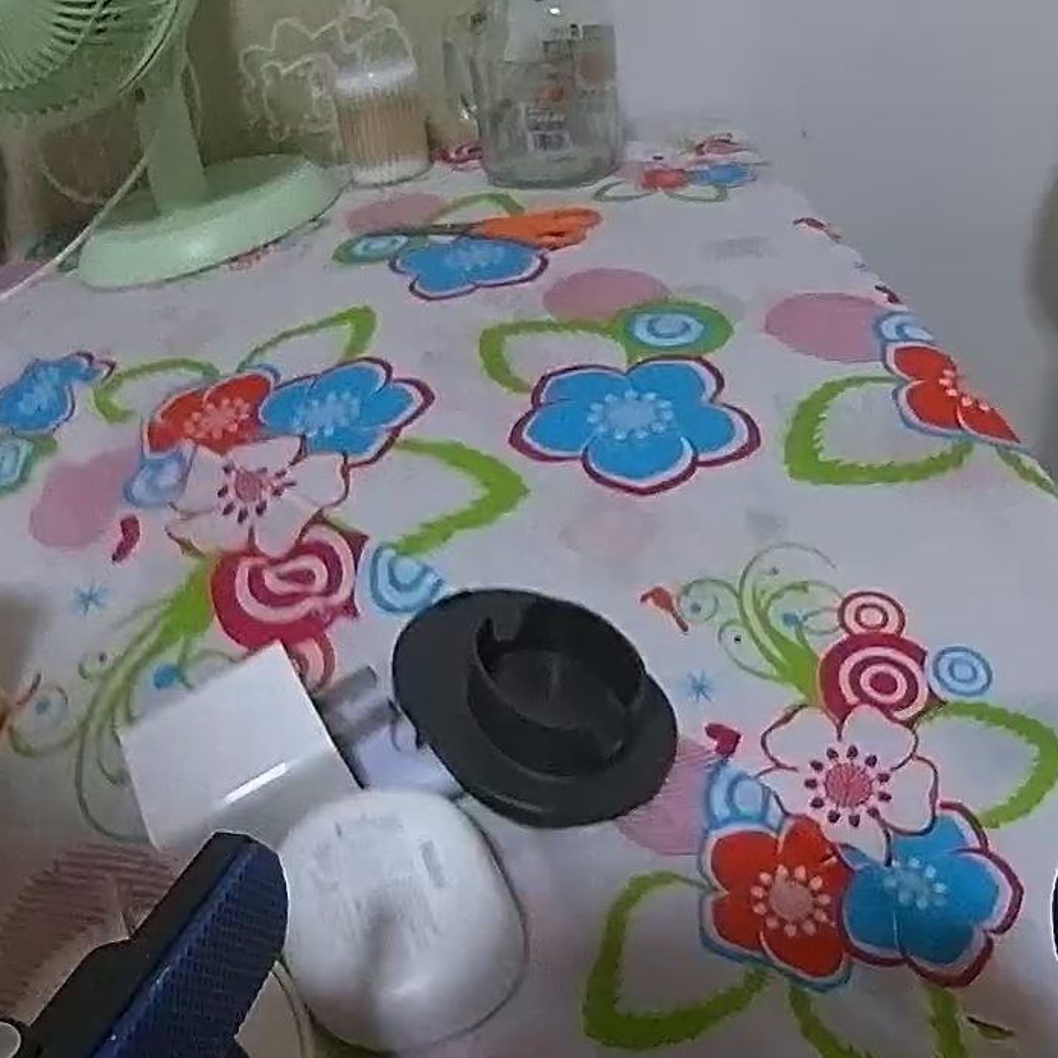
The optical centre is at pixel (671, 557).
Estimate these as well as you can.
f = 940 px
I need the 3D location of the black round lid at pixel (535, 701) in the camera's coordinate frame (x right, y down, z forward). What is it in centimeters?
Answer:
(-2.7, 2.6, 19.2)
